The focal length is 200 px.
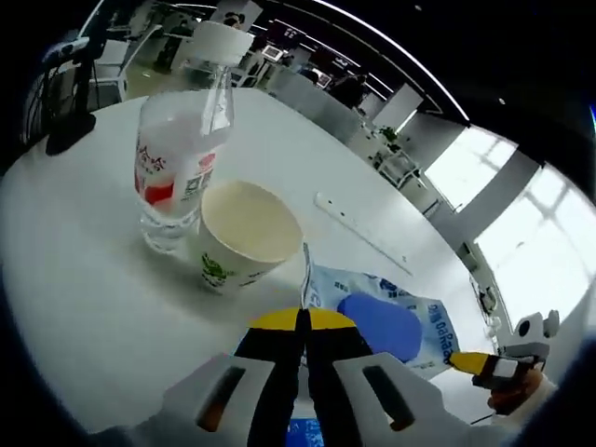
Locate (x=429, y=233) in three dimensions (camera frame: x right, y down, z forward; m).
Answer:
(0.590, 0.056, 0.787)

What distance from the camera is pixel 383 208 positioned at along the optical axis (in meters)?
0.556

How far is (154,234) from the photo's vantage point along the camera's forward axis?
0.121 metres

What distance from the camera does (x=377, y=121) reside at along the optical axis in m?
4.428

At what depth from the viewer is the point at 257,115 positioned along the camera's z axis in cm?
48.4

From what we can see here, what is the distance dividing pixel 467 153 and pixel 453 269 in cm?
347.5

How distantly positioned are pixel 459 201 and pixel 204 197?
3.488m

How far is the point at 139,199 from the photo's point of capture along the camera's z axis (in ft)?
0.325

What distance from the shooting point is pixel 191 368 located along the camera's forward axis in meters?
0.096

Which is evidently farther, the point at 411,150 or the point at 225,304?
the point at 411,150

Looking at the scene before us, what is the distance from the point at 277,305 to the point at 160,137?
0.170 metres

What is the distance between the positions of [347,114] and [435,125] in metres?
4.950

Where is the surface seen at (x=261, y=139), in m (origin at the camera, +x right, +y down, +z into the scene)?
(-0.093, -0.178, 0.395)

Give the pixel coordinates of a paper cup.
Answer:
[243, 232]

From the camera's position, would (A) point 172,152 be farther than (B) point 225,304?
No

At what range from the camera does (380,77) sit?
13.040ft

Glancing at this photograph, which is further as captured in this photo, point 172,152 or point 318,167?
point 318,167

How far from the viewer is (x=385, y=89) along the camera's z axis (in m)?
4.168
